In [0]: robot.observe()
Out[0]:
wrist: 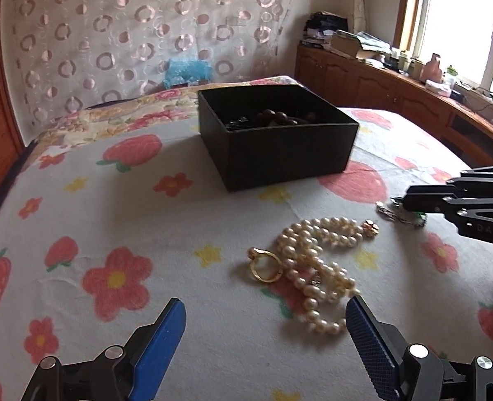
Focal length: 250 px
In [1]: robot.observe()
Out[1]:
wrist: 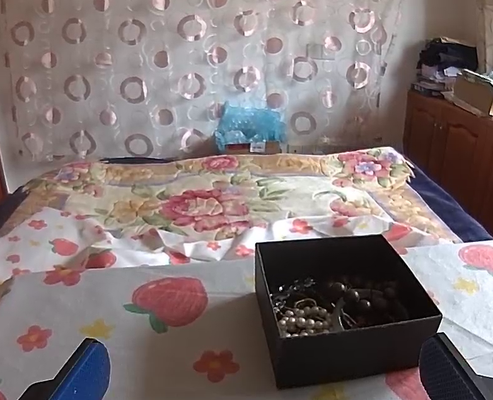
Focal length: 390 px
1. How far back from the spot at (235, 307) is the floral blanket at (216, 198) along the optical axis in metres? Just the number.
0.89
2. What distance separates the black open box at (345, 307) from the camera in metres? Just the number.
0.31
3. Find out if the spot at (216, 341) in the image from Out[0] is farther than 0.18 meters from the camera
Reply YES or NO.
NO
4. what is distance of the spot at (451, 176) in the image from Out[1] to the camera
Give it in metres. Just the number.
1.85
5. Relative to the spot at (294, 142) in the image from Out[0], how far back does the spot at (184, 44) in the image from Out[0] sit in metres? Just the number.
1.51
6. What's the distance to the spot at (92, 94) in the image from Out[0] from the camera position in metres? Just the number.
1.62
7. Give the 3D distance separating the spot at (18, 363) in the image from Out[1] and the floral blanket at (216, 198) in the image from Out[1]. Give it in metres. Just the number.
0.99
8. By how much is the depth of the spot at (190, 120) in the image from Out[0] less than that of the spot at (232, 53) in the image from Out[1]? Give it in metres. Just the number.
1.69
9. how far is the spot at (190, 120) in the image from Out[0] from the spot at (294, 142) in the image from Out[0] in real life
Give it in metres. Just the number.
0.19
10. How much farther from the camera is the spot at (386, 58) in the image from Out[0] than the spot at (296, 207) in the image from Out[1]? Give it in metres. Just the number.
0.27
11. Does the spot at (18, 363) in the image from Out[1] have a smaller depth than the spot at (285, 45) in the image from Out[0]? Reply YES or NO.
YES
